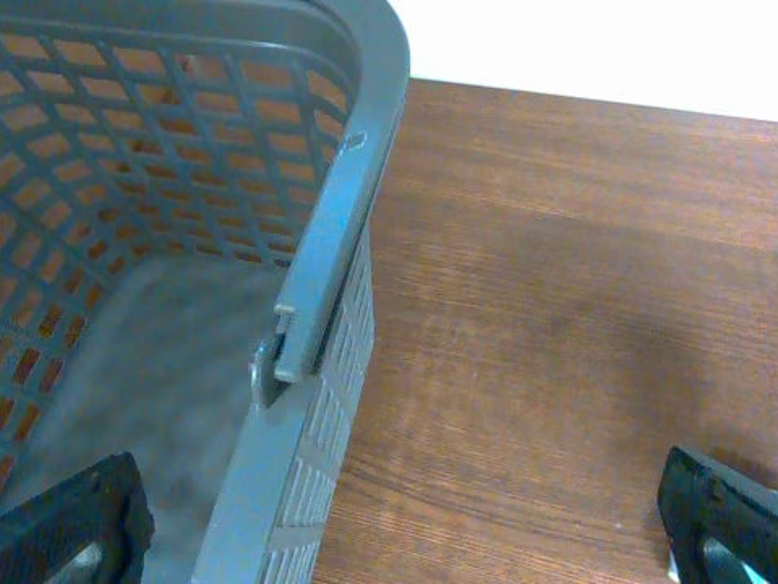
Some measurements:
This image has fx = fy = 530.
Input: What's the horizontal offset of the grey lattice plastic basket @ (x=128, y=135) from the tool tip in this view? Roughly is fine.
Output: 179 millimeters to the left
Input: Seen from my wrist camera, is the grey lattice plastic basket @ (x=128, y=135) above or below my line, and how far? Roughly is fine.
Output: 15 millimeters up
Input: Please estimate how far the grey lattice plastic basket @ (x=128, y=135) lies ahead of the gripper tips along its pointing axis. Roughly is fine.
Output: 278 millimeters
